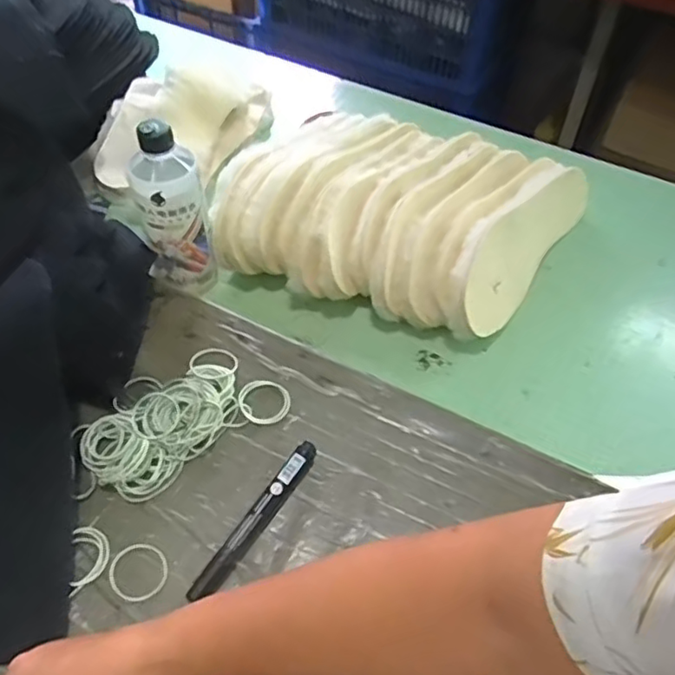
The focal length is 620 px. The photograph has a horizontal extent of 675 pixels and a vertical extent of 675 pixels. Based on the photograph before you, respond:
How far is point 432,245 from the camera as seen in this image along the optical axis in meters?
0.618

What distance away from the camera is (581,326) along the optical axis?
646 mm

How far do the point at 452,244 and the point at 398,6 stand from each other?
108.5cm

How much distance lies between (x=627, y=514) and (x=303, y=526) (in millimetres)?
257

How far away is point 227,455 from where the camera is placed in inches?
20.05

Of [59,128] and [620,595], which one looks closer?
[620,595]

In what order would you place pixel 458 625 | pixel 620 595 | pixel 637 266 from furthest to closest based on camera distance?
pixel 637 266, pixel 458 625, pixel 620 595

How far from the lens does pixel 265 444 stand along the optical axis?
0.512 m

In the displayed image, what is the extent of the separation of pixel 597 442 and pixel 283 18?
4.889ft

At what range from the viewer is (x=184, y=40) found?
39.19 inches

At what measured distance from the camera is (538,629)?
320 millimetres

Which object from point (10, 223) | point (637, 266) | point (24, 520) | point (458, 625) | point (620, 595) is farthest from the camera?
point (637, 266)

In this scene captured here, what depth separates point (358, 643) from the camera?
1.127ft

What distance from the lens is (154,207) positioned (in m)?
0.568

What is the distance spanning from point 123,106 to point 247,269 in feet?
0.994

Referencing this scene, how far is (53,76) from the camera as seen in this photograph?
637 mm

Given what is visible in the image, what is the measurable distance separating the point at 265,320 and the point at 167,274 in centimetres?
11.1

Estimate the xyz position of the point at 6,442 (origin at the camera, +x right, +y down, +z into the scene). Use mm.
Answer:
(-257, 81, 480)

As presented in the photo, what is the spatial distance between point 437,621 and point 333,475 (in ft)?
0.592

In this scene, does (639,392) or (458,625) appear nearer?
(458,625)

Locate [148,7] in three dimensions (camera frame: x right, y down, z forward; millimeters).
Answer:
(-539, -943, 1766)

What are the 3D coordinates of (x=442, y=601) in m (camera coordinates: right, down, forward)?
(0.057, 0.143, 0.334)
